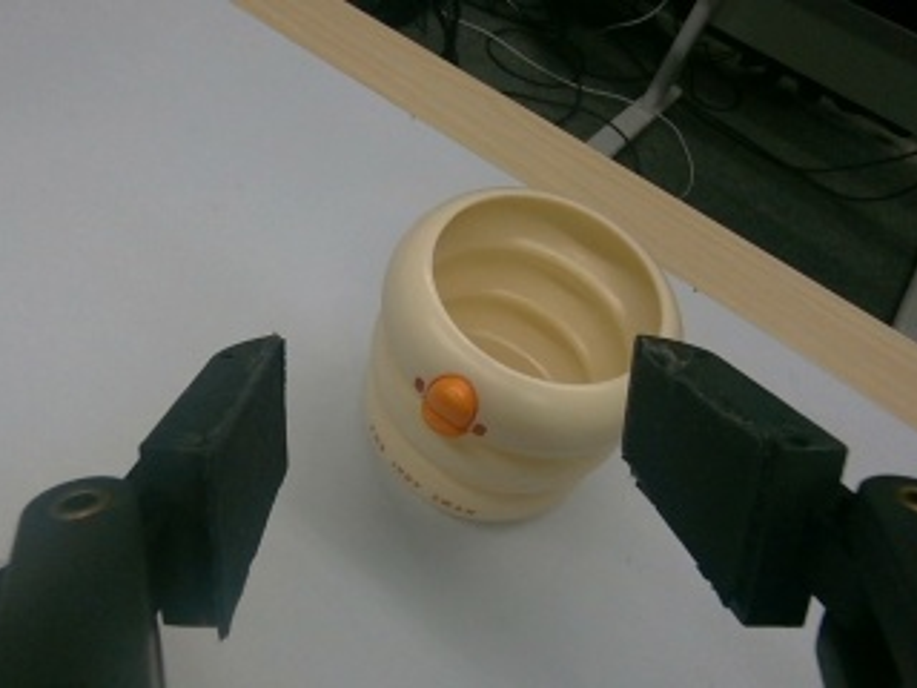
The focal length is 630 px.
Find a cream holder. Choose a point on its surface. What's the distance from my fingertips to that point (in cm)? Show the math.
Where the fingertips would meet: pixel (449, 379), depth ≈ 11.2 cm
Cream holder: pixel (525, 290), depth ≈ 25.0 cm
Forward = object depth - fingertip depth = 25.0 - 11.2 = 13.8 cm
Right of the fingertips ≈ 4.2 cm
Down from the fingertips ≈ -2.7 cm
Total distance = √(forward² + right² + down²) = √(13.8² + 4.2² + (-2.7)²) = 14.7 cm
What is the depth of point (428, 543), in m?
0.249
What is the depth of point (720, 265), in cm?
39.7
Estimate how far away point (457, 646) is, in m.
0.230
